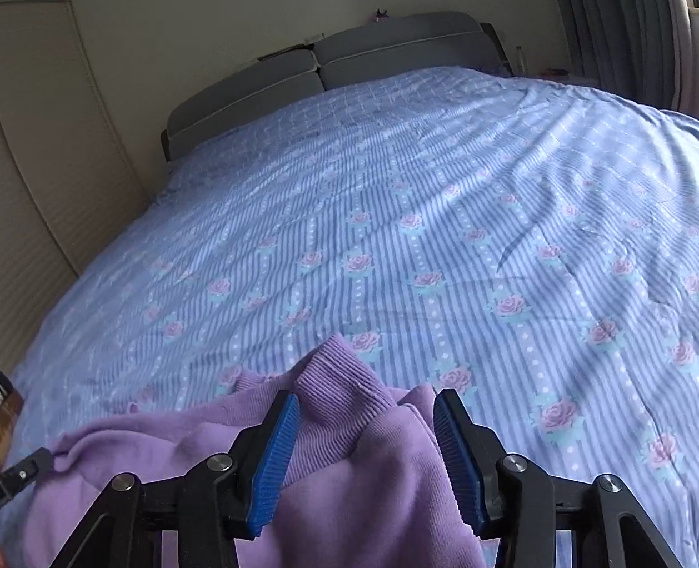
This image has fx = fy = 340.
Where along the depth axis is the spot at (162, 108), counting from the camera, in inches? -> 67.6 in
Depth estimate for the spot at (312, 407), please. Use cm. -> 16.5 cm
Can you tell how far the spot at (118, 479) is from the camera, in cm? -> 6.0 cm
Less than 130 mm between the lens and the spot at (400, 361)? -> no
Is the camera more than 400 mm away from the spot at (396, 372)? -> no
